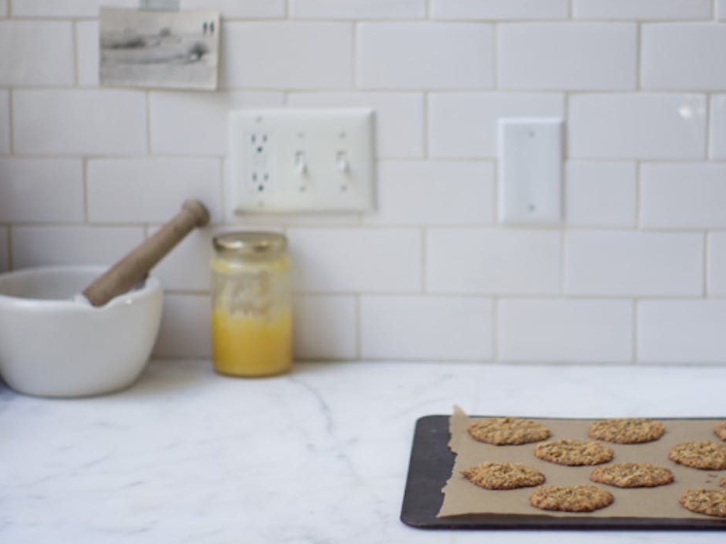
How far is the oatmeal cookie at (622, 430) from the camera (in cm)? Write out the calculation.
Edge pixels: (588, 431), (665, 431)
Physical size ≈ 7.6 cm
Apparent size = 665 − 588 = 77 px
Focal length ≈ 1940 px
Distance = focal length × physical size / apparent size = 1940 × 7.6 / 77 = 191.5 cm
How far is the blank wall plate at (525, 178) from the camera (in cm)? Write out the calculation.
Edge pixels: (529, 118), (529, 225)
Physical size ≈ 11.8 cm
Apparent size = 225 − 118 = 107 px
Distance = focal length × physical size / apparent size = 1940 × 11.8 / 107 = 213.9 cm
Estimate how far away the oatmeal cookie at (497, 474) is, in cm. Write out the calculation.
Edge pixels: (461, 474), (544, 477)
Physical size ≈ 7.8 cm
Apparent size = √((544 − 461)² + (477 − 474)²) = 83 px
Distance = focal length × physical size / apparent size = 1940 × 7.8 / 83 = 182.3 cm
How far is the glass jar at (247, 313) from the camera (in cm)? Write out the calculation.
Edge pixels: (252, 230), (251, 377)
Physical size ≈ 15.8 cm
Apparent size = √((252 − 251)² + (377 − 230)²) = 147 px
Distance = focal length × physical size / apparent size = 1940 × 15.8 / 147 = 208.5 cm
